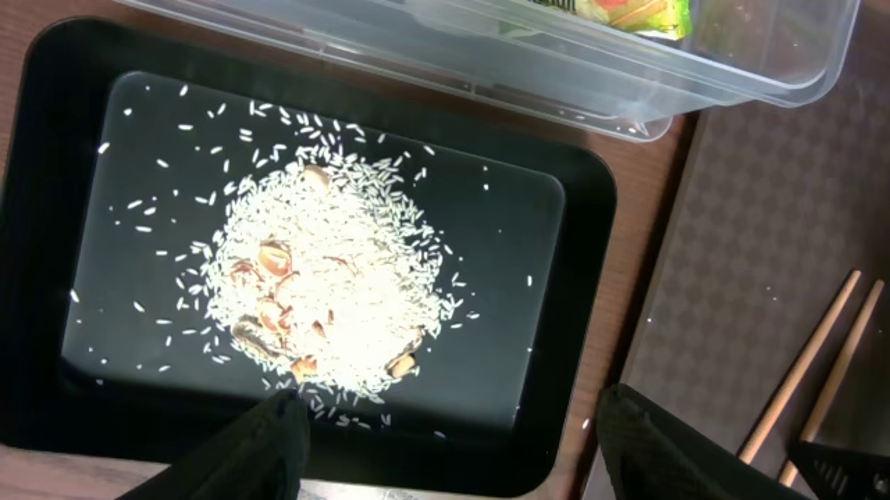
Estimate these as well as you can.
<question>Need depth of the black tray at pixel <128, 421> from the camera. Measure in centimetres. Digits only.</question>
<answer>22.7</answer>
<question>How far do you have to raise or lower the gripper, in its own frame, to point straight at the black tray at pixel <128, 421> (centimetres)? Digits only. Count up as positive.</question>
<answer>-10.6</answer>
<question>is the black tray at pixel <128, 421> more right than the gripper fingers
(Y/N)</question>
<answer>N</answer>
